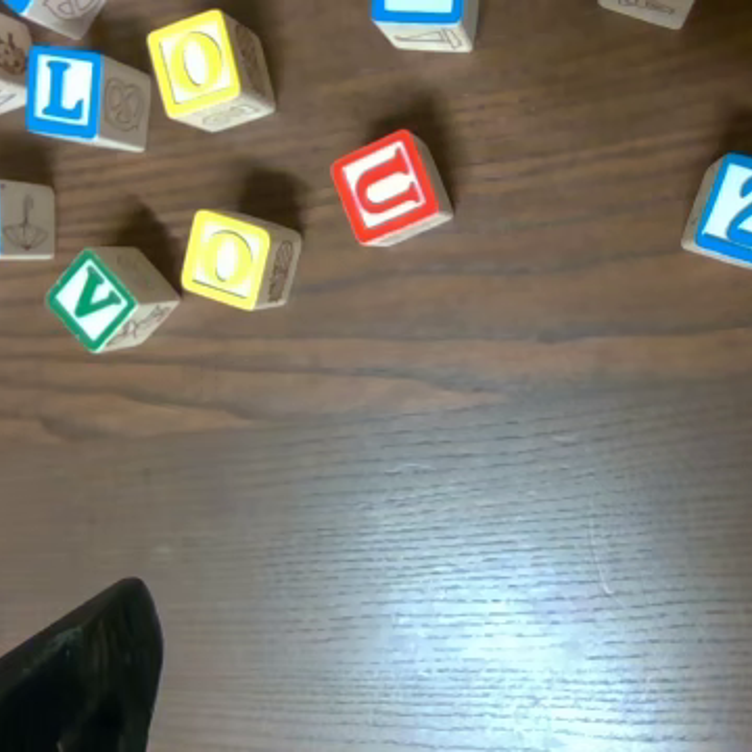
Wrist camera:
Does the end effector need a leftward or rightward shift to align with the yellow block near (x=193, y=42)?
left
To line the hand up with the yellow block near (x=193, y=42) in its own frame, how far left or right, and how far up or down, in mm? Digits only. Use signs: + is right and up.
(-87, 78)
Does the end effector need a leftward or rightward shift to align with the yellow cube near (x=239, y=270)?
left
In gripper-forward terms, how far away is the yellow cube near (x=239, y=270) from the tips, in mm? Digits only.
162
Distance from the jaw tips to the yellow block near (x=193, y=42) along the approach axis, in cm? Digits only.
18.4
